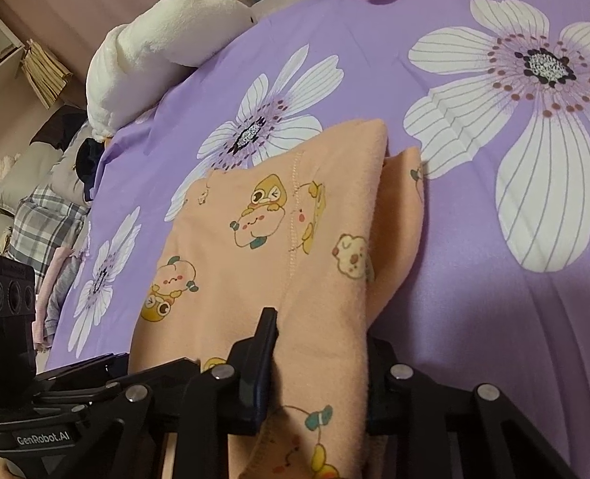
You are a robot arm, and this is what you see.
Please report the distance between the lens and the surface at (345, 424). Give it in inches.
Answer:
about 2.7 in
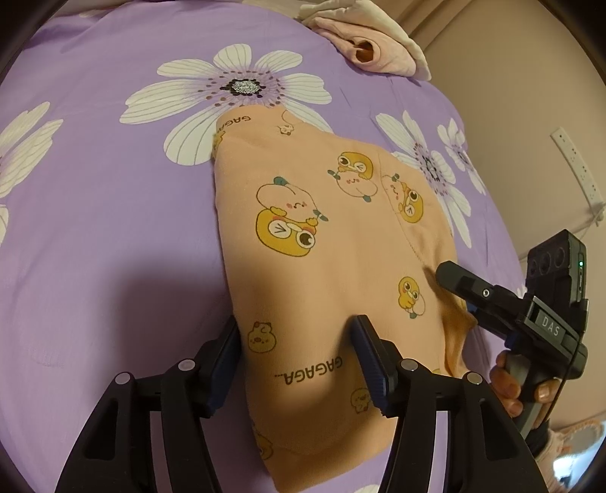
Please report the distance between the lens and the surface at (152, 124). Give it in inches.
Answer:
about 5.5 in
